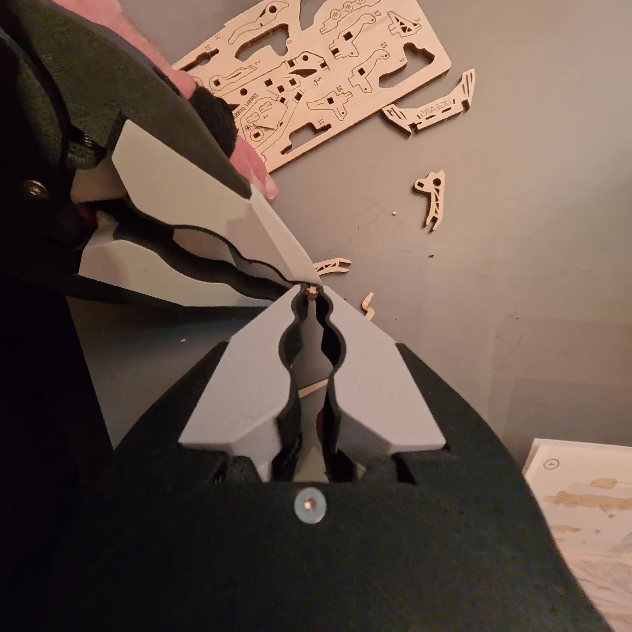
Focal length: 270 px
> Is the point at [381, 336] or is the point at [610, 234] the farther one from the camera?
point at [610, 234]
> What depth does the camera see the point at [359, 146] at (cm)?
16.6
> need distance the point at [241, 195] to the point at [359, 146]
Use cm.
10.2
